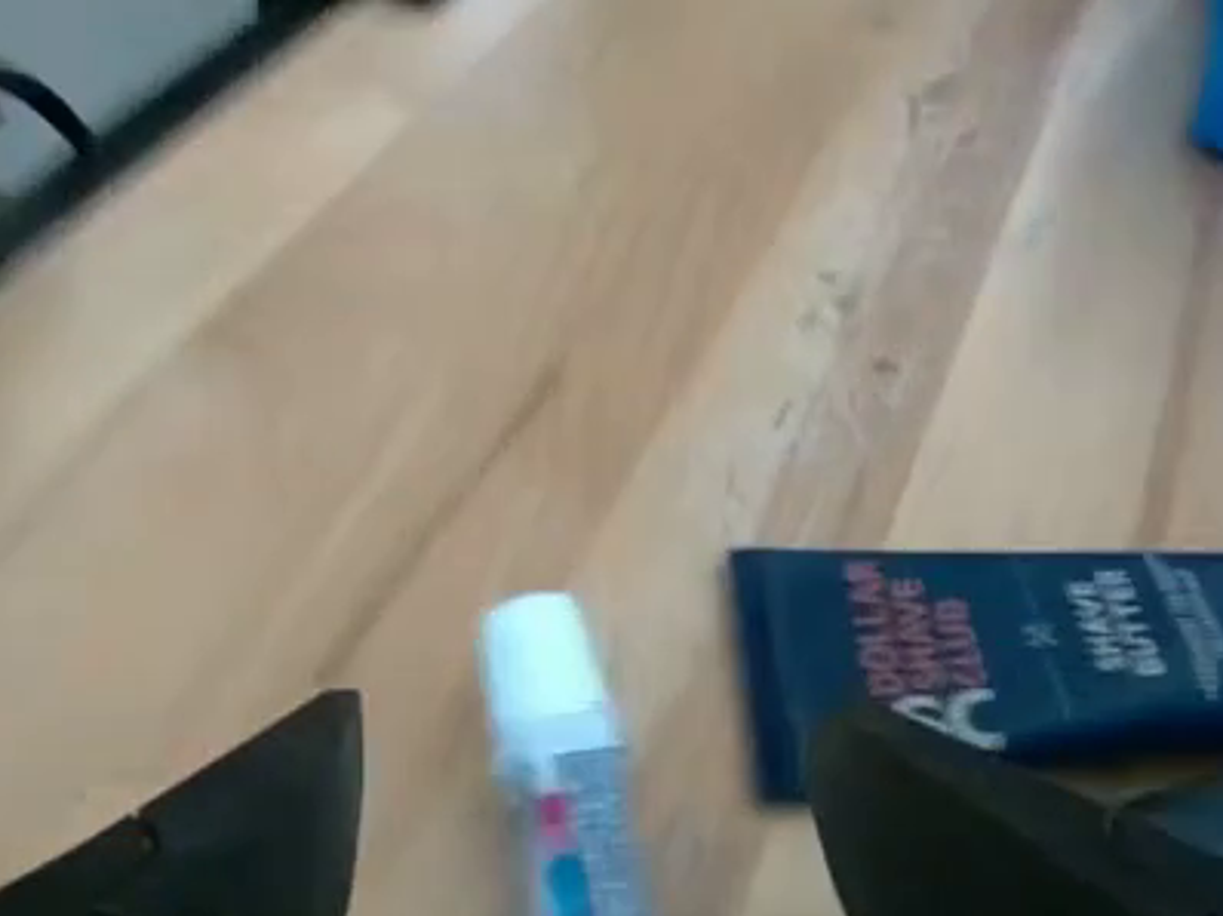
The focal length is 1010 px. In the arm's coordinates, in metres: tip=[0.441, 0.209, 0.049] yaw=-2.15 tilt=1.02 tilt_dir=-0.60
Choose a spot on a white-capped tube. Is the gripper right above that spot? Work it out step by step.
White-capped tube: pixel (554, 779)
Going straight down, the gripper lands at: (566, 815)
Offset right in the picture ≈ -0.001 m
Offset up in the picture ≈ 0.004 m
Picture right, in the arm's axes = (cos(yaw), sin(yaw)) = (cos(-2.15), sin(-2.15)) = (-0.547, -0.837)
Picture up, in the arm's axes = (-sin(yaw), cos(yaw)) = (0.837, -0.547)
Move = offset right * picture right + offset up * picture up = -0.001 * (-0.547, -0.837) + 0.004 * (0.837, -0.547) = (0.004, -0.001) m
Goal = tip + move = (0.441, 0.209) + (0.004, -0.001) = (0.445, 0.208) m
Distance to move = sqrt(0.004^2 + (-0.001)^2) = 0.004 m
Lined up (within 0.02 m)? 0.004 < 0.02, so yes
